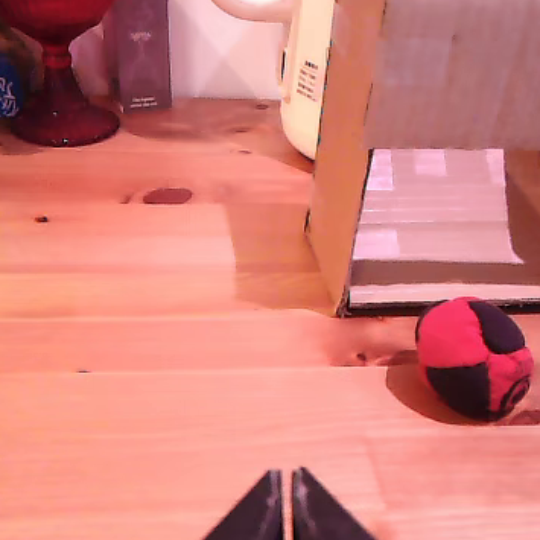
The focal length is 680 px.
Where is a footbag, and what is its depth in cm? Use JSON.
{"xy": [475, 356], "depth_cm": 32.0}
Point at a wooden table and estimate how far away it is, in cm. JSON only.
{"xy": [72, 425], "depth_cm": 32.0}
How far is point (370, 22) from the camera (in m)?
0.32
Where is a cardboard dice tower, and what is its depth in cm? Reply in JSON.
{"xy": [496, 119], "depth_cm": 33.0}
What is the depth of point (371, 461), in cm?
30.9
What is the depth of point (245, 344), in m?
0.37
